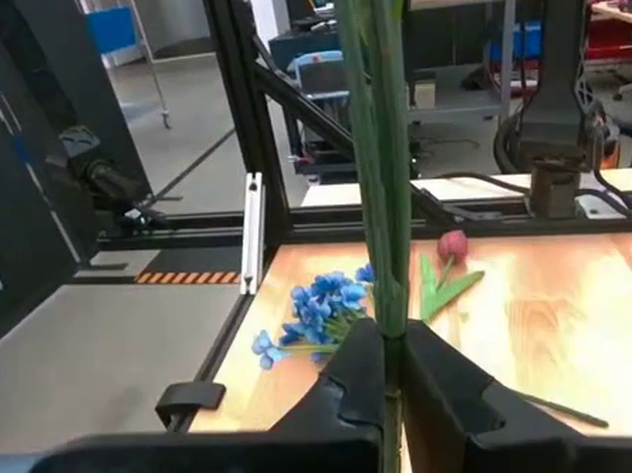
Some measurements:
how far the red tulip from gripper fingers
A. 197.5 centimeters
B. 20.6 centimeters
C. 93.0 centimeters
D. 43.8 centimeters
D
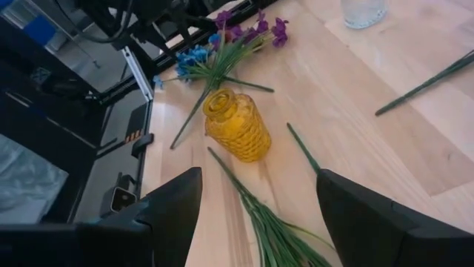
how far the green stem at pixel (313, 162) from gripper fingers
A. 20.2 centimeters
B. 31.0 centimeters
A
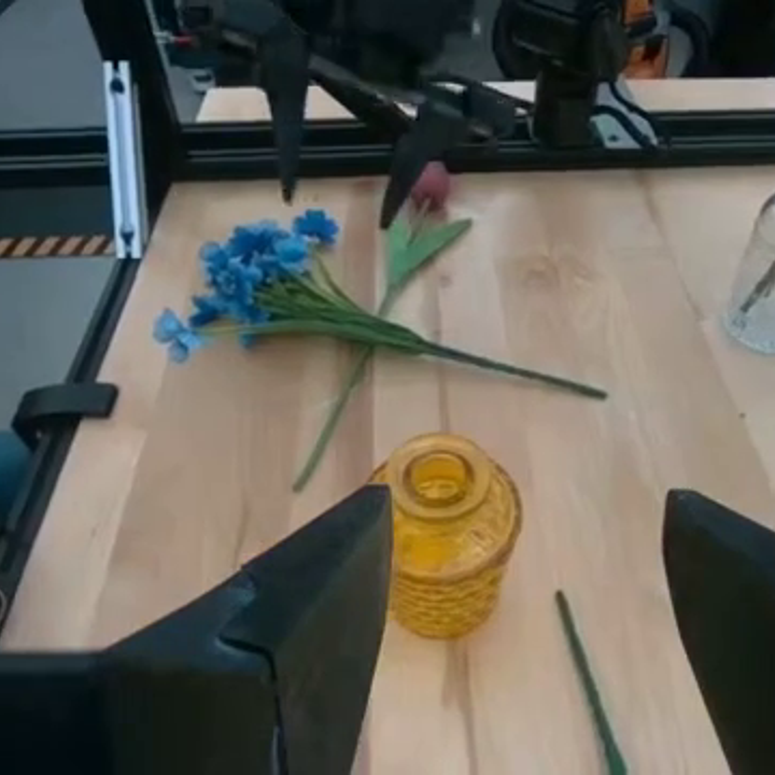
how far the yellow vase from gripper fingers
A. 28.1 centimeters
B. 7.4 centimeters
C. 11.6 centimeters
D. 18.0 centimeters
D
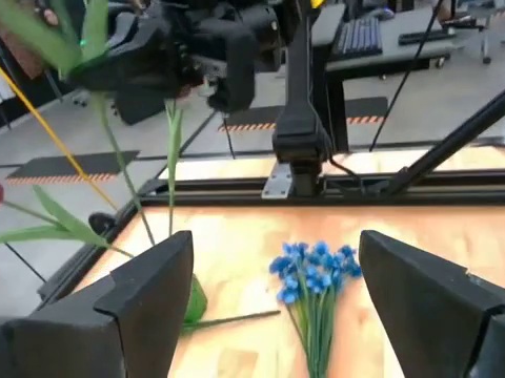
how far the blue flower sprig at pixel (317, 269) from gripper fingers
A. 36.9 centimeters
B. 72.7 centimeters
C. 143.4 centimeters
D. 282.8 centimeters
A
